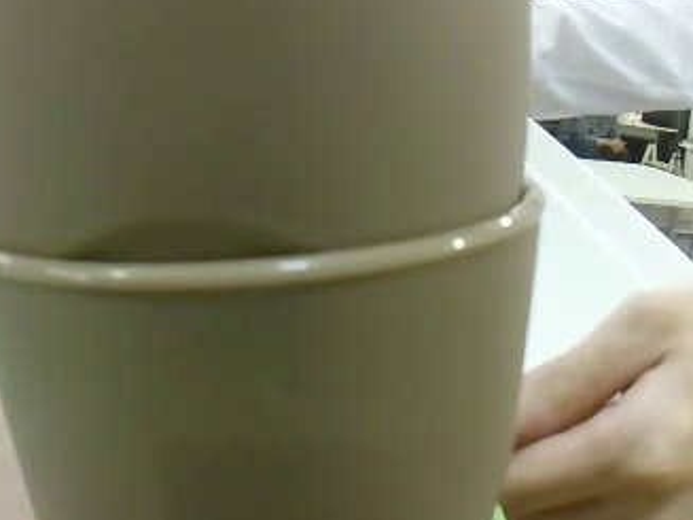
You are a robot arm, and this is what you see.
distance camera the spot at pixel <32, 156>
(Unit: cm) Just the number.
6.9

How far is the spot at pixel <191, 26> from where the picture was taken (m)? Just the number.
0.063

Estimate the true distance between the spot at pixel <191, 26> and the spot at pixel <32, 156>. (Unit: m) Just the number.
0.021

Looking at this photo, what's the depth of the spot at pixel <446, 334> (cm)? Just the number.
7.8

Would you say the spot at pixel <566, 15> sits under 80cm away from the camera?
yes

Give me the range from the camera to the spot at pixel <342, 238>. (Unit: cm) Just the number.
7.2

